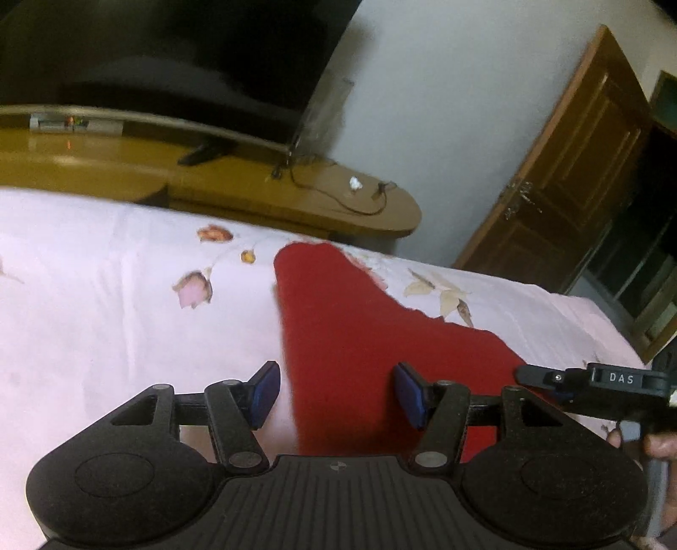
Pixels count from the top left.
[request] Work out how far the spot at pixel (x=573, y=120) is from the camera's viewpoint. Roughly is fine. Write numbers in words.
[reply] nine hundred five millimetres
[request] Calculate the distance from the spot at pixel (x=257, y=243) to the spot at pixel (x=171, y=204). Roughly is fine. Write numbers in words.
[reply] three hundred fifteen millimetres
[request] Any idea how far the spot at pixel (x=303, y=209) is from the spot at pixel (x=573, y=120)? Roughly is fine. Write numbers in words.
[reply] one thousand two hundred millimetres
[request] camera to the spot at pixel (x=107, y=107) distance pls
Roughly is fine. Write numbers in words.
[reply] four hundred fifty-eight millimetres
